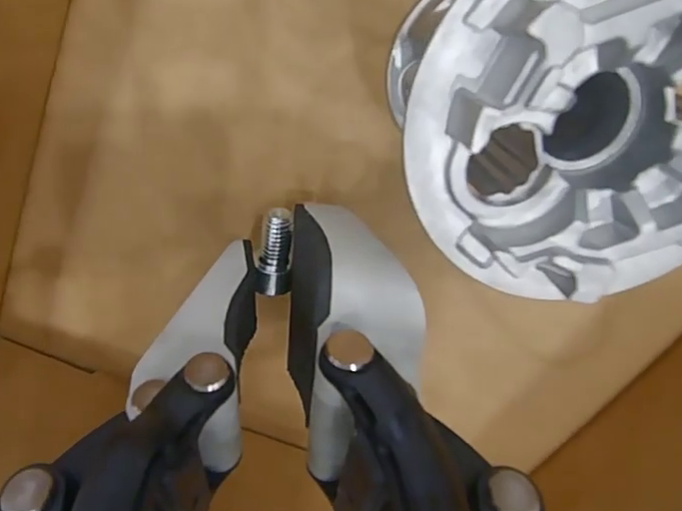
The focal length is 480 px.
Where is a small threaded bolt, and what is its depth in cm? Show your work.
Location: (272, 263)
Opposite edges: (269, 295), (275, 208)
Apparent span = √((275 - 269)² + (295 - 208)²) = 87 px
True span ≈ 2.3 cm
Depth = focal length × true span / apparent span = 480 × 2.3 / 87 = 12.7 cm
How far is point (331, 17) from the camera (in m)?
0.112
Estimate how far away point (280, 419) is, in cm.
17.0
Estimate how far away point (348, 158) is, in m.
0.128
